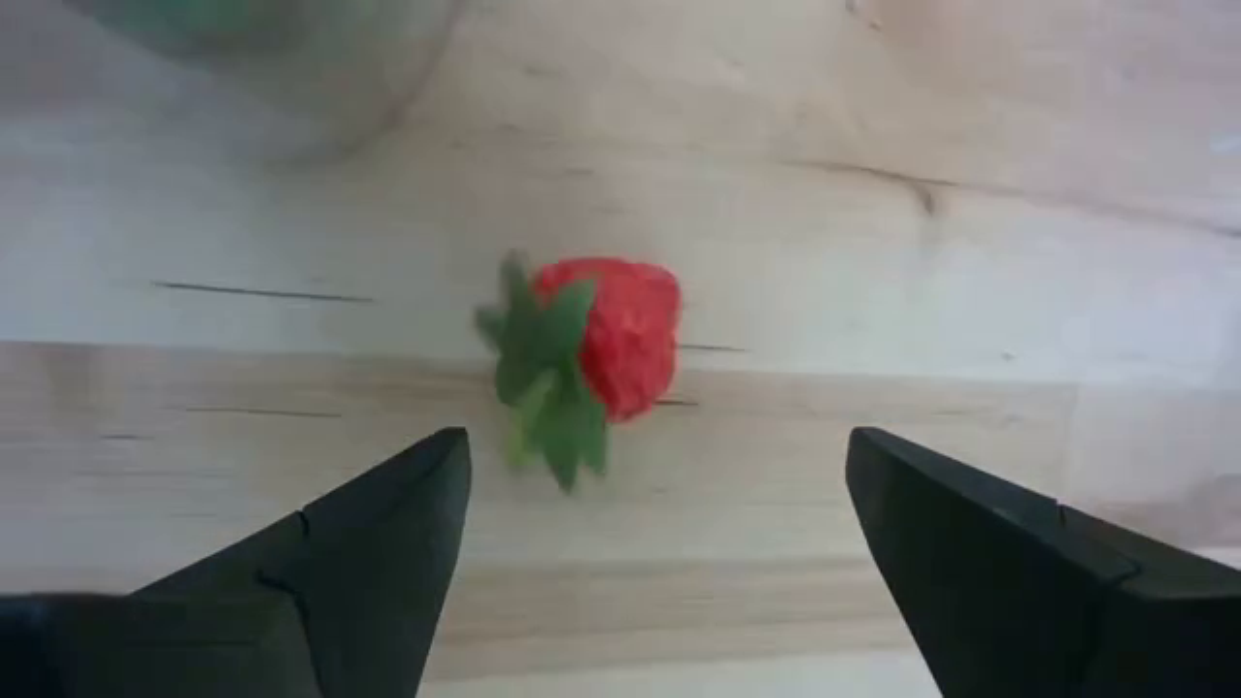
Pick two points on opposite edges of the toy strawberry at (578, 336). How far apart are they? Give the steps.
Actual size ≈ 4.3 cm
Opposite edges: (578, 258), (578, 464)
Size in the image = 464 - 258 = 206 px
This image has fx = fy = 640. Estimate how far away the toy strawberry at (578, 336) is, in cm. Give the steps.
Depth = focal length · actual size / size in the image = 640 · 4.3 / 206 = 13.4 cm
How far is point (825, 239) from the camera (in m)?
0.138
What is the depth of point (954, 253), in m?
0.144
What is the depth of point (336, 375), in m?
0.124
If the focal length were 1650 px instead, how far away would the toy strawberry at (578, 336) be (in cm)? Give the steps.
Depth = focal length · actual size / size in the image = 1650 · 4.3 / 206 = 34.4 cm
